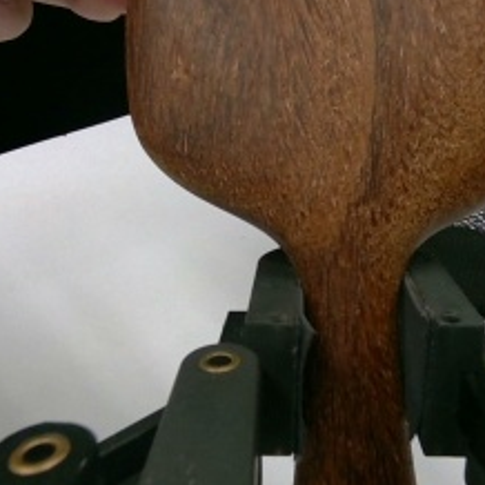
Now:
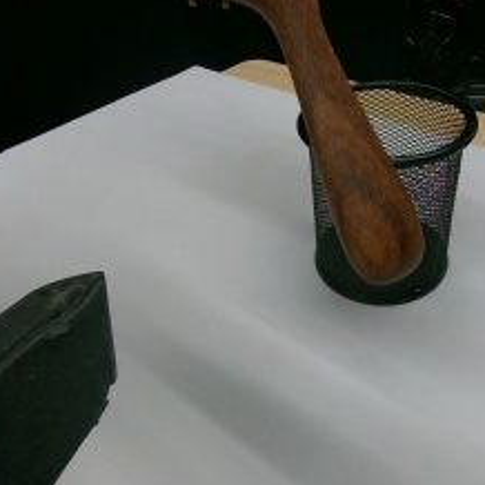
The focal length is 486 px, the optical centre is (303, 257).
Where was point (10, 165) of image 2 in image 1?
[74, 151]
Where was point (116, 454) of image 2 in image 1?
hidden
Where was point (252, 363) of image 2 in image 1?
hidden
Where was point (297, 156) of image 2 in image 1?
hidden
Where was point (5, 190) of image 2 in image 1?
[68, 172]
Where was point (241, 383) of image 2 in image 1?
hidden
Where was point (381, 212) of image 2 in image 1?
moved
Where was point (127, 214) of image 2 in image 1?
[189, 206]
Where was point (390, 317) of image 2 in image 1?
hidden
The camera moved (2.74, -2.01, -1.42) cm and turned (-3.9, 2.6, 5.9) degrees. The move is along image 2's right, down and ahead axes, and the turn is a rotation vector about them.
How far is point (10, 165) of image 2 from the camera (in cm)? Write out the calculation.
Same point in image 1: (74, 151)
Lens distortion: small
With the camera's turn undone = (74, 151) rotated by (3.9, -2.6, -5.9) degrees = (31, 139)
Parallax in y = 139 - 165 = -26 px
Pixels from centre = 139 - 257 = -118 px
Depth = (focal length * move down - pixels from centre * move ahead) / parallax = (486 * (-2.01) - (-118) * (-1.42)) / (-26) = (-976.86 - 167.56) / (-26) = -1144.42 / (-26) = 44.0 cm
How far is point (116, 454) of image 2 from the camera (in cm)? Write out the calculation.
Same point in image 1: hidden, so can't triangulate
Estimated depth: about 22.3 cm
